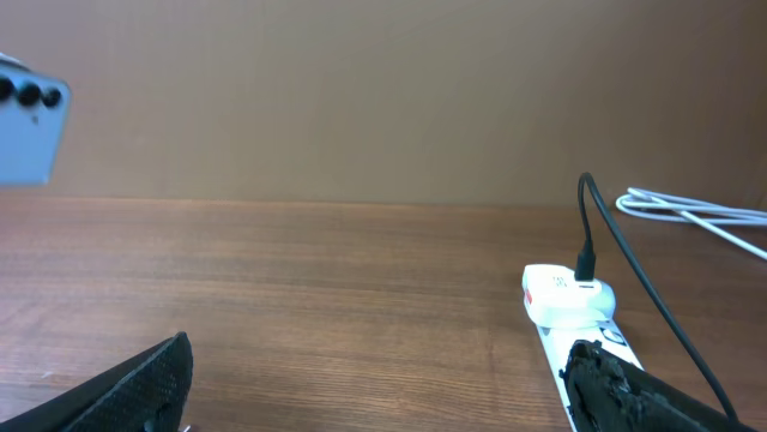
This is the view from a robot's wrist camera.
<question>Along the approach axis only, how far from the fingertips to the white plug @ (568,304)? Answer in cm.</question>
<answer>19.6 centimeters or so.</answer>
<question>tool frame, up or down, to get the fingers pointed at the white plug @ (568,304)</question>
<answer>It's down.</answer>
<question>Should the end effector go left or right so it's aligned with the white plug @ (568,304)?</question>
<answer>Right, as far as I can tell.</answer>
